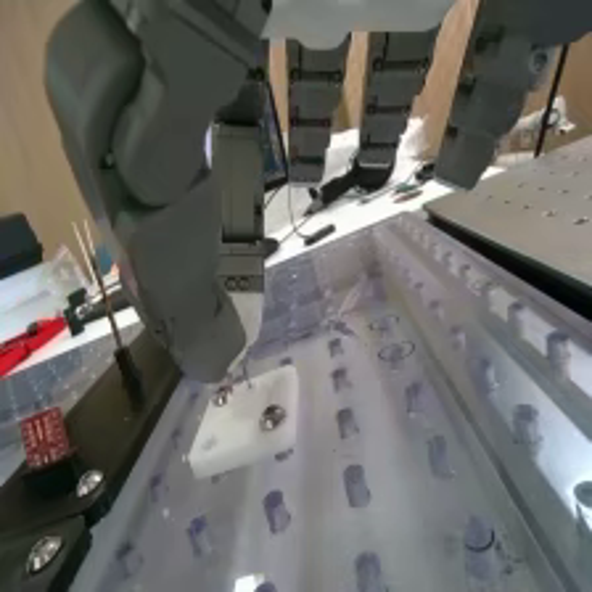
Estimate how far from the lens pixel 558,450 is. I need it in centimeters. 8.9 cm.
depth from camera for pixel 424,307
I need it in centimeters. 17.4 cm.
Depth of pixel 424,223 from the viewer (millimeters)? 288 mm.
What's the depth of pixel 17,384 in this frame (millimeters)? 343 mm.
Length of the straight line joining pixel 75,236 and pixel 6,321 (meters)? 2.004 m.
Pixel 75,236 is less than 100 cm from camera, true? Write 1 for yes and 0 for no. 0
